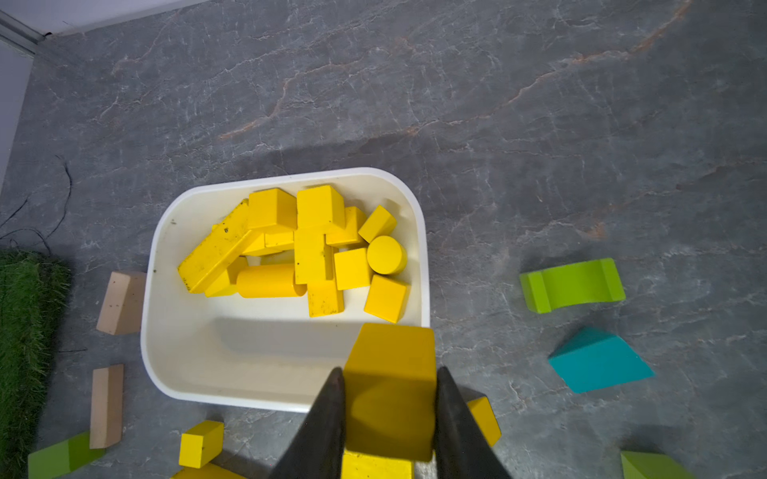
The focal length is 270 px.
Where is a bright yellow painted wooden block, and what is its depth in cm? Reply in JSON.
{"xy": [391, 344], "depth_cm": 9.8}
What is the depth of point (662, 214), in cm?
21.5
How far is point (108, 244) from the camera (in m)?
0.34
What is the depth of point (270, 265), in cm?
25.5
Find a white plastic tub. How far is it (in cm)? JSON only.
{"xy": [232, 400], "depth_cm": 19.9}
